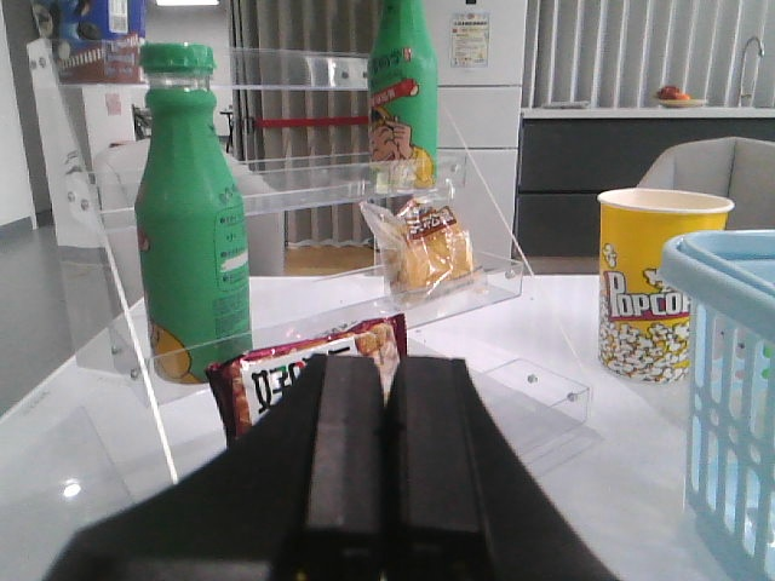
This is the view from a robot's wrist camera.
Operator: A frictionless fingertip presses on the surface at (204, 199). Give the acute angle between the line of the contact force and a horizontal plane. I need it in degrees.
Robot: about 17 deg
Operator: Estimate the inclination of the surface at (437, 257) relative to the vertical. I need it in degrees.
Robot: about 30 deg
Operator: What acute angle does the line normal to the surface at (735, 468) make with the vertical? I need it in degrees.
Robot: about 83 deg
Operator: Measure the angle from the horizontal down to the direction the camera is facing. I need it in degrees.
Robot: about 18 deg
